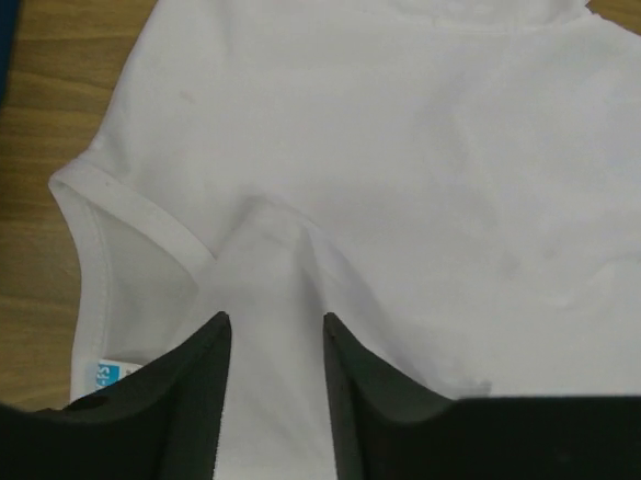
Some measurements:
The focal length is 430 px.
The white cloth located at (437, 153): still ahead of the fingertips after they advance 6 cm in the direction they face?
yes
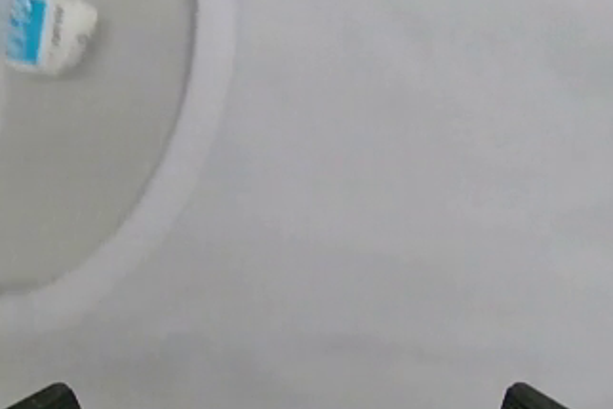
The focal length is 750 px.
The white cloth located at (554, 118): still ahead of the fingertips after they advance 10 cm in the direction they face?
yes
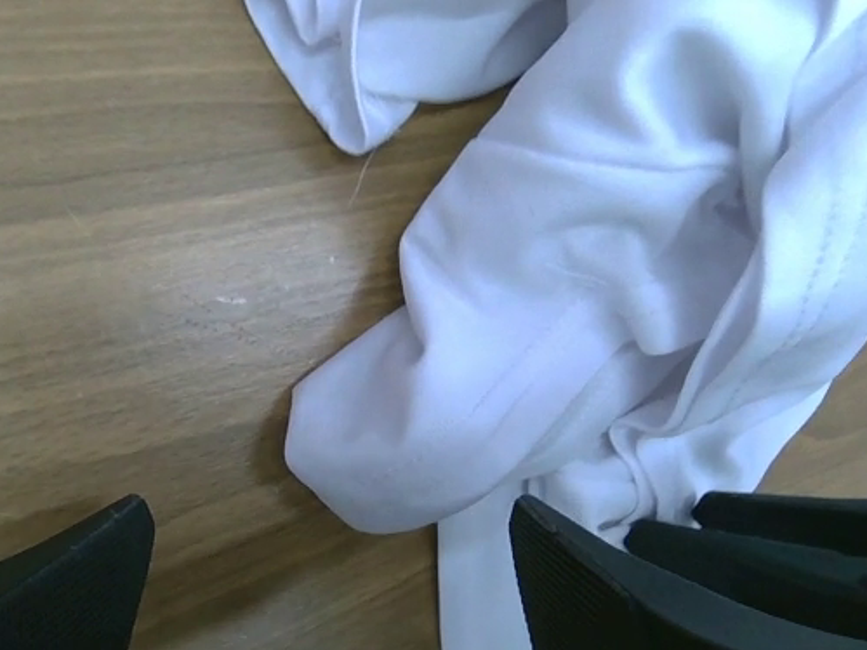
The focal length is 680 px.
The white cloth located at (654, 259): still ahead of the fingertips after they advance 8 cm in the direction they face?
no
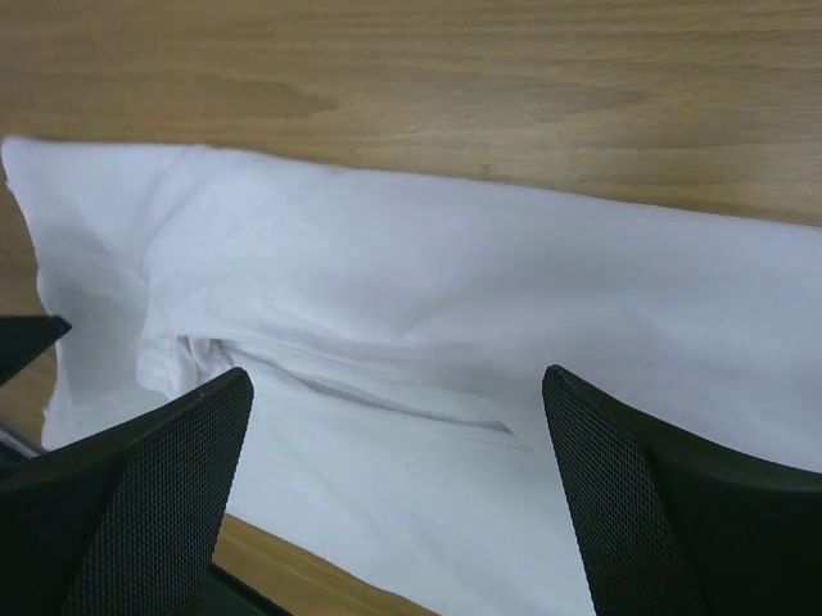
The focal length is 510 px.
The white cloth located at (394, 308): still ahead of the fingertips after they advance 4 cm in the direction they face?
yes
